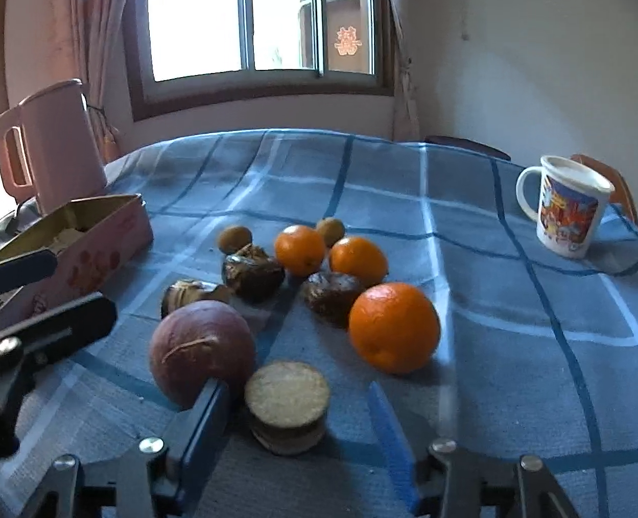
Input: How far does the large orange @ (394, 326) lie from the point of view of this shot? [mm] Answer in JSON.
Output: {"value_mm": 136}
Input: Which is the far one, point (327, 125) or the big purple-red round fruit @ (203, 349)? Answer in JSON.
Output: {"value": "point (327, 125)"}
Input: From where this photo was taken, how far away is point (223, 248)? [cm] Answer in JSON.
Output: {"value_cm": 24.7}
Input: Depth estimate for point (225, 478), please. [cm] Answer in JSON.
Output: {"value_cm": 10.1}
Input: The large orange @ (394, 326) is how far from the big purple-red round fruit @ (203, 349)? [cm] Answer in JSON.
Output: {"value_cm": 8.3}
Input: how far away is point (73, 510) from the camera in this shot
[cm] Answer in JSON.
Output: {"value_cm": 3.2}
